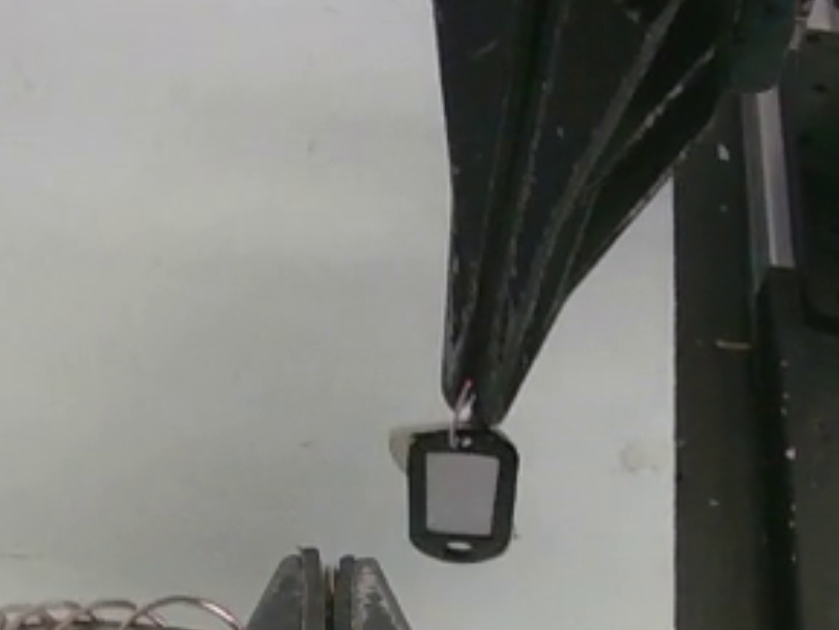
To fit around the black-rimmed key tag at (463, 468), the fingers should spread 20 millimetres.
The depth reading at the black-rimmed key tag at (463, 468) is 218 millimetres.
